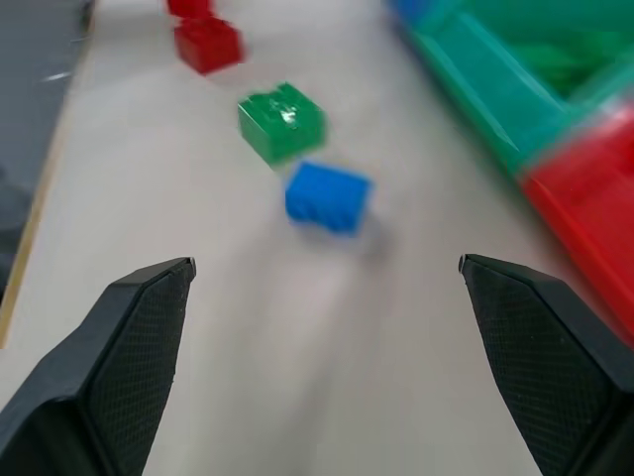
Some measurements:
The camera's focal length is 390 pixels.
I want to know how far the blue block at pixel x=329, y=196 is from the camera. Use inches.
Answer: 6.3 inches
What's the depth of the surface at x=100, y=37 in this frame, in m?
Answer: 0.268 meters
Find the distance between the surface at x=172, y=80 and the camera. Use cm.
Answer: 23.6 centimeters
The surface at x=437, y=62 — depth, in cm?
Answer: 19.1 centimeters
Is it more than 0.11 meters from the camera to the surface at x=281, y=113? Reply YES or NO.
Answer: YES
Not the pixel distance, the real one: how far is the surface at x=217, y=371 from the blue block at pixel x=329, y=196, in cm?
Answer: 7.8 centimeters
